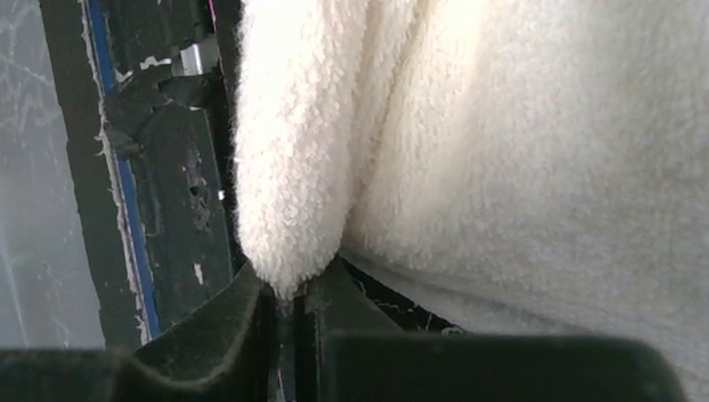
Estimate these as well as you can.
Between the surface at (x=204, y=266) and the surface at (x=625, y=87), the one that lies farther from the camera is the surface at (x=204, y=266).
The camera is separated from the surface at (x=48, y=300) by 33.1 cm.
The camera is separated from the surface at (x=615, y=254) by 10.1 cm.
